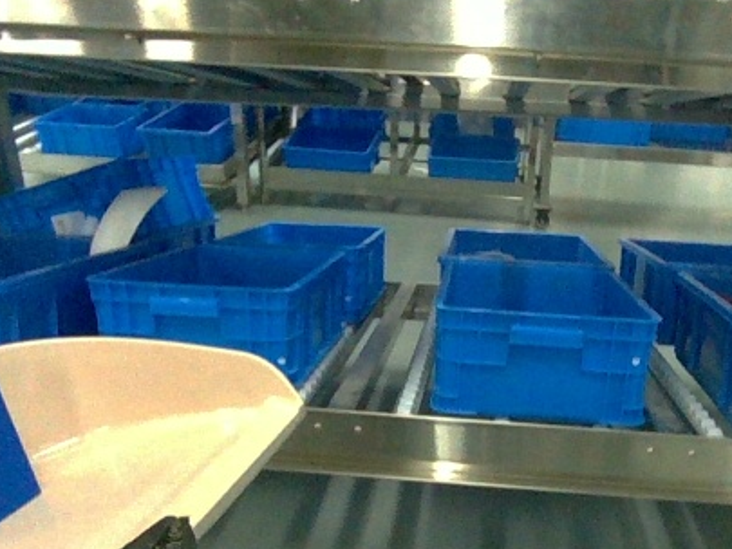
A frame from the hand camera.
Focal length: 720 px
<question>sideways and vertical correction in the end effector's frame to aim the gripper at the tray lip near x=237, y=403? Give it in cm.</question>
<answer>12.6 centimeters left and 14.9 centimeters down</answer>
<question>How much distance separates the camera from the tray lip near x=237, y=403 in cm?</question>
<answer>40.2 centimeters</answer>
